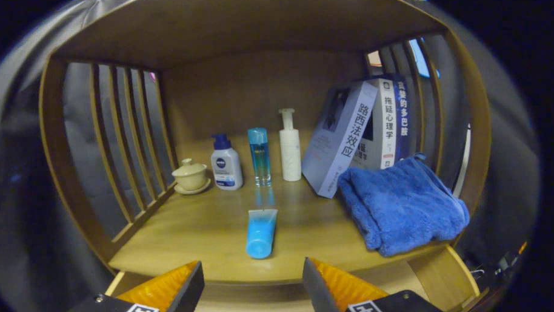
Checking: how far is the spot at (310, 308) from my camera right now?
20.9 centimetres
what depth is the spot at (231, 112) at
46.6 centimetres
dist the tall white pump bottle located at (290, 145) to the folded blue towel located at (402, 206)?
27.8 centimetres
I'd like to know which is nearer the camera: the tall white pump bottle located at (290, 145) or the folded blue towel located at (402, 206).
The folded blue towel
